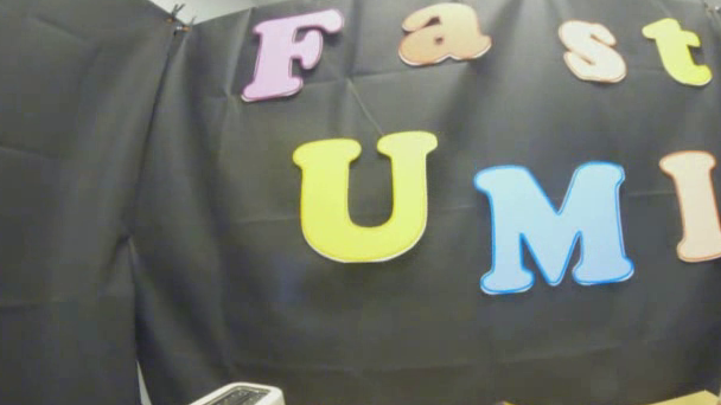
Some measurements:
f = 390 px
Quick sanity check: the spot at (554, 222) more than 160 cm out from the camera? no
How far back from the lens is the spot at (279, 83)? around 107.4 cm
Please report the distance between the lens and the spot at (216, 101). around 111.0 cm
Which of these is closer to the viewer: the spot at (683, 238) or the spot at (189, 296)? the spot at (683, 238)
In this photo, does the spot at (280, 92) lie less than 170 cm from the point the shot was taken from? yes
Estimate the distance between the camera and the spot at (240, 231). around 95.6 cm
